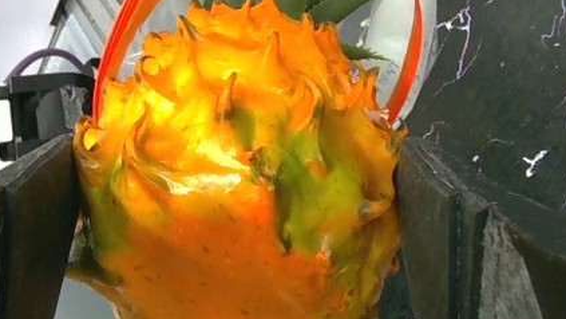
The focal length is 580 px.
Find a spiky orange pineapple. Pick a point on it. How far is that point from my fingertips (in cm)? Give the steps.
Where the fingertips would meet: pixel (241, 148), depth ≈ 14.9 cm
Spiky orange pineapple: pixel (236, 249), depth ≈ 12.3 cm
Ahead = object depth - fingertip depth = 12.3 - 14.9 = -2.6 cm
Right of the fingertips ≈ 0.0 cm
Down from the fingertips ≈ 1.9 cm
Distance = √(ahead² + right² + down²) = √((-2.6)² + 0.0² + 1.9²) = 3.2 cm
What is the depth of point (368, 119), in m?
0.142
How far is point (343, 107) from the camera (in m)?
0.137
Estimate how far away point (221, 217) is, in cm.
12.1
